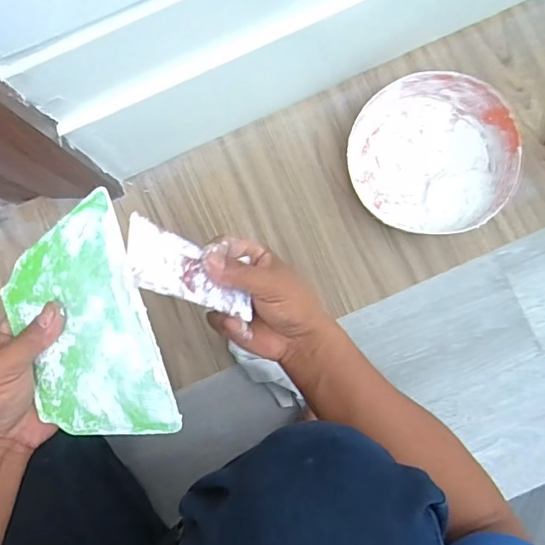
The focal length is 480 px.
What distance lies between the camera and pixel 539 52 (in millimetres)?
671

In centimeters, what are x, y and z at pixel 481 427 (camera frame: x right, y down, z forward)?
(27.8, 20.6, 64.3)

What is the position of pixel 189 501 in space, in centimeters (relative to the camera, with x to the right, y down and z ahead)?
(-5.3, 14.5, 30.8)

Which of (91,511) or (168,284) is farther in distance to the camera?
(91,511)

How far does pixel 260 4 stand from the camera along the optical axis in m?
0.498

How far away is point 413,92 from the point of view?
0.653m

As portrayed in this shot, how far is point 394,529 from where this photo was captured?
24.4 centimetres

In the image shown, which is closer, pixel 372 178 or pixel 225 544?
pixel 225 544

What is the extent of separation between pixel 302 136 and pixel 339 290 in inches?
8.54

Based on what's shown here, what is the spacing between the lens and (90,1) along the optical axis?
36.0 centimetres

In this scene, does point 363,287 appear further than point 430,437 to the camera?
Yes

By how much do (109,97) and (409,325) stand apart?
0.460 metres

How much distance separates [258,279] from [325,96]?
0.391 metres

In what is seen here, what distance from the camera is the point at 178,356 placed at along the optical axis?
25.96 inches

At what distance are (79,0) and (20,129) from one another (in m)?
0.134

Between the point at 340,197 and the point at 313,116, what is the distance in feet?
0.387

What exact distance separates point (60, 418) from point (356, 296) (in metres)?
0.408

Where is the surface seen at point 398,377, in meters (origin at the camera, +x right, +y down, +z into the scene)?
(0.169, 0.141, 0.648)

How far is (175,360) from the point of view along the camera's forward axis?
2.167 feet

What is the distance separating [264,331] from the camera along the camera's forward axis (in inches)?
16.11

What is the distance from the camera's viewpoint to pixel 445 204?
0.647 metres

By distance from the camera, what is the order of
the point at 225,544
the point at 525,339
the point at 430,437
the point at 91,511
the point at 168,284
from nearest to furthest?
the point at 225,544 < the point at 168,284 < the point at 430,437 < the point at 91,511 < the point at 525,339

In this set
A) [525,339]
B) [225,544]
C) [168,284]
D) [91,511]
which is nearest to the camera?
[225,544]
